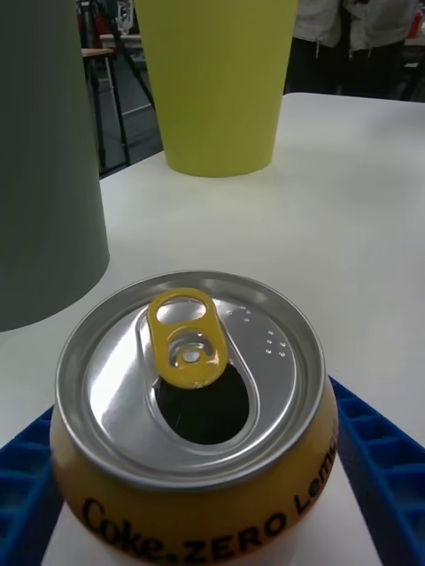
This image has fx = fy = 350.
Query: From where this photo was taken, how far away is pixel (409, 82)?
1) 1.30 m 2) 0.80 m
Result: 1)
Query: Compared with pixel (369, 40), is pixel (384, 299) farther from the camera?
1) Yes 2) No
Result: 2)
Query: Pixel (353, 285): less than 0.21 m from camera?
1) Yes 2) No
Result: 2)
